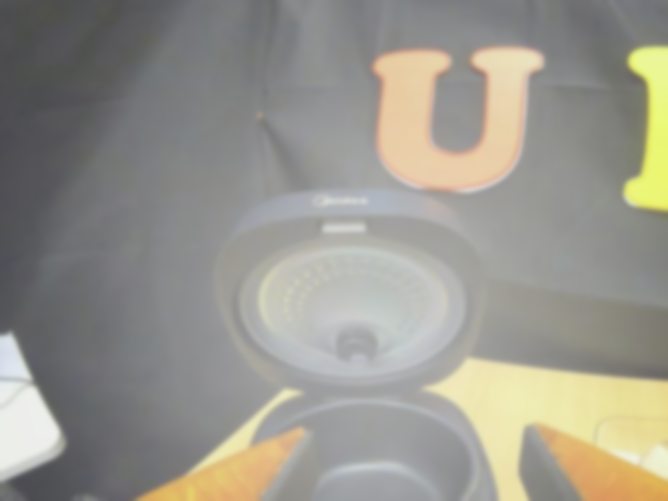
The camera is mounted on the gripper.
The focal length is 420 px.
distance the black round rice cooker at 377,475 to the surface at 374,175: 569 mm
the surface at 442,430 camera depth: 349 mm
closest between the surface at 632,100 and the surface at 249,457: the surface at 249,457
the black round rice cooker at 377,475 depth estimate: 394 mm
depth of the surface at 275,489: 99 mm
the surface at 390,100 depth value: 710 mm
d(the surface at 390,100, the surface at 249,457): 720 mm
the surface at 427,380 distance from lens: 380 mm
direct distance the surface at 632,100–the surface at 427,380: 504 mm
